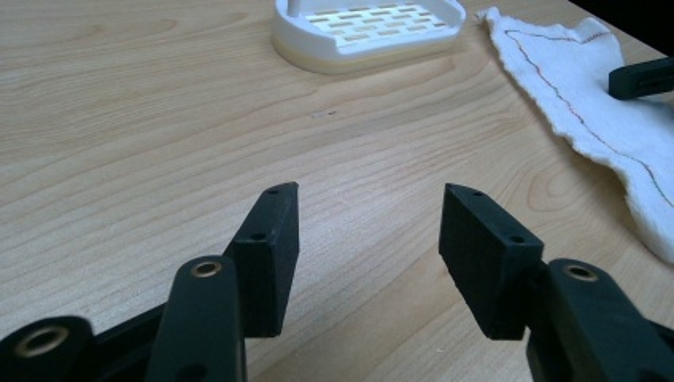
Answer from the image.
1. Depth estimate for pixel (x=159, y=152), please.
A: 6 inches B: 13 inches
A: 6 inches
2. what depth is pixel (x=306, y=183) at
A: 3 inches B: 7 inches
B: 7 inches
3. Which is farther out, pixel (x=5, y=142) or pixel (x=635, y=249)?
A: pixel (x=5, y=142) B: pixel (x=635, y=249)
B: pixel (x=635, y=249)
